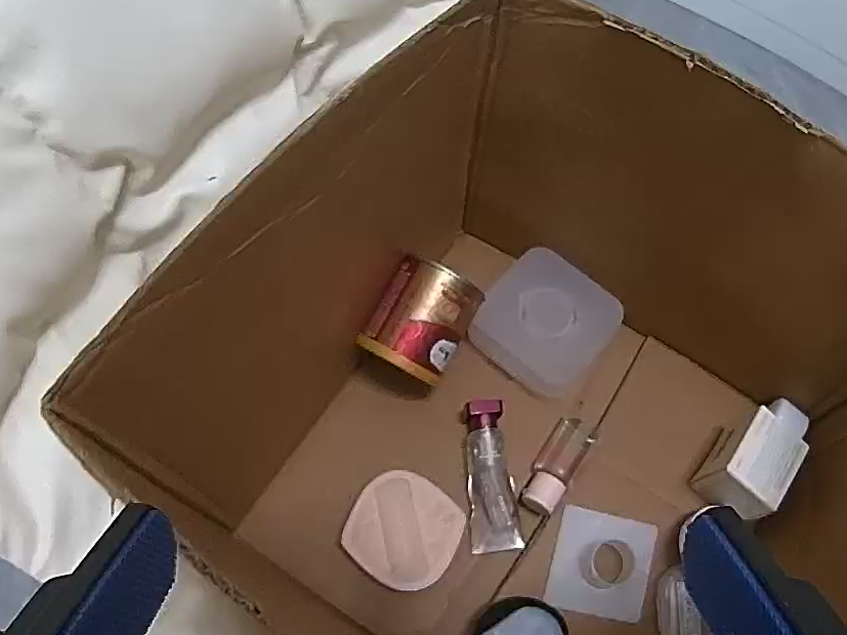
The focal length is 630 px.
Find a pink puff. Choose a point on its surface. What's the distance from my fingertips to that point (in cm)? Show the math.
Where the fingertips would meet: pixel (427, 502), depth ~ 13.1 cm
Pink puff: pixel (401, 530), depth ~ 35.8 cm
Ahead = object depth - fingertip depth = 35.8 - 13.1 = 22.7 cm
Right of the fingertips ~ -1.6 cm
Down from the fingertips ~ 7.7 cm
Distance = sqrt(ahead**2 + right**2 + down**2) = sqrt(22.7**2 + (-1.6)**2 + 7.7**2) = 24.0 cm
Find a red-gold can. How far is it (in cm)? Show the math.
Pixel: (422, 320)
Edge pixels: (394, 368), (449, 268)
Size in the image = sqrt((449 - 394)**2 + (368 - 268)**2) = 114 px
Real size ~ 6.7 cm
Distance = focal length * real size / size in the image = 630 * 6.7 / 114 = 37.0 cm
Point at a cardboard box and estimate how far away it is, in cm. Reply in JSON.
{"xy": [637, 135], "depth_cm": 30.9}
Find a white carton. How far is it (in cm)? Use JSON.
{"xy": [765, 463], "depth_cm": 34.0}
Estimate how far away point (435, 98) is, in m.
0.297
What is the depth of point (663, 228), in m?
0.348
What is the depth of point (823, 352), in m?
0.335
